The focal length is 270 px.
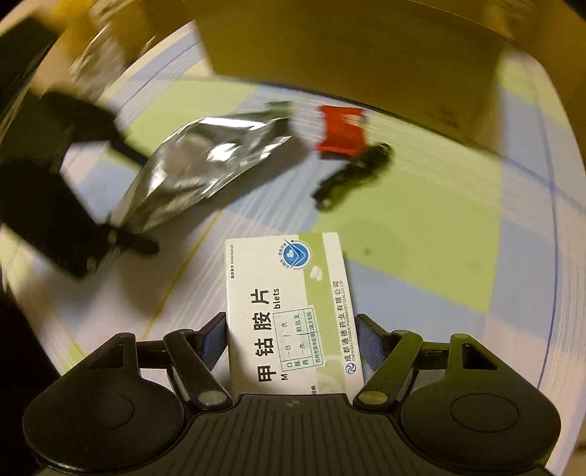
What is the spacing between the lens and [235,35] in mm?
228

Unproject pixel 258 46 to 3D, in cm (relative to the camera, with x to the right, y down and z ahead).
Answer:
(-3.5, -22.2, 23.3)

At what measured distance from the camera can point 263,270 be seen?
0.14m

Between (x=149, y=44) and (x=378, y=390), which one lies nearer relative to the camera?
(x=378, y=390)

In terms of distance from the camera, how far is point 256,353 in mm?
121

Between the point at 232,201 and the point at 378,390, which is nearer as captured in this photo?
the point at 378,390

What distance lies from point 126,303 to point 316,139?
21.7 cm

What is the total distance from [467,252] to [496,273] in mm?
30

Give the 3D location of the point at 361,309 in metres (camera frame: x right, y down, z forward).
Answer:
(0.046, 0.037, 0.171)

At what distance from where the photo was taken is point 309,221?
20.2 centimetres

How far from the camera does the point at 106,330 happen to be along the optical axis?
0.18m

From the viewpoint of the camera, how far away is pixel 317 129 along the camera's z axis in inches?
9.53

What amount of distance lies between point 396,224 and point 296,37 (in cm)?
19.9

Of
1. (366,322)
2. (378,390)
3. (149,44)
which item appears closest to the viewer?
(378,390)

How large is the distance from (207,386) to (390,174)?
0.21 meters

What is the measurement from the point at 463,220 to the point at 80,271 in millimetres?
269

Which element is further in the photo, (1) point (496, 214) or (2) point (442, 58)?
(1) point (496, 214)

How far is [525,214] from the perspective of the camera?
0.599ft

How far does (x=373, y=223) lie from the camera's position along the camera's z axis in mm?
196

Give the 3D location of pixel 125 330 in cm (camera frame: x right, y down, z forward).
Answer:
(-12.9, 6.1, 17.9)

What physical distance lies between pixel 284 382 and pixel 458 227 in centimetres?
17.2

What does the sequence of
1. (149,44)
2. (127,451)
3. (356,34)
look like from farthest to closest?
1. (149,44)
2. (356,34)
3. (127,451)

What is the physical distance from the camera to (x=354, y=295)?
6.93 inches
